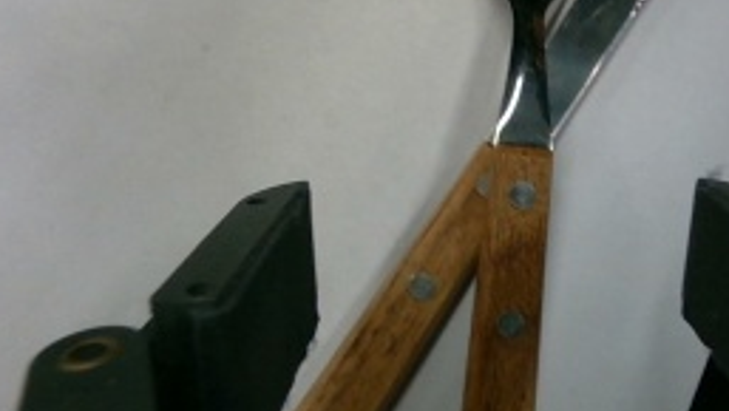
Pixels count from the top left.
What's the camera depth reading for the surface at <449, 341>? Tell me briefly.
14.1 centimeters.
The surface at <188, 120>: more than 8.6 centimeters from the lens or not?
Yes
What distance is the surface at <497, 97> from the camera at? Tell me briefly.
Approximately 15.2 centimeters.
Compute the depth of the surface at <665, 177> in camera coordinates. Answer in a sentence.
It's 14.5 centimeters away.
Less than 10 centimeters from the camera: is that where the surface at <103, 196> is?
No
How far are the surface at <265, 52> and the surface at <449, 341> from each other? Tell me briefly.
Around 8.4 centimeters, point to point.
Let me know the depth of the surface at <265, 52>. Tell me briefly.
Around 15.8 centimeters.
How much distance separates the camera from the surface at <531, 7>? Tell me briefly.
Close to 14.5 centimeters.
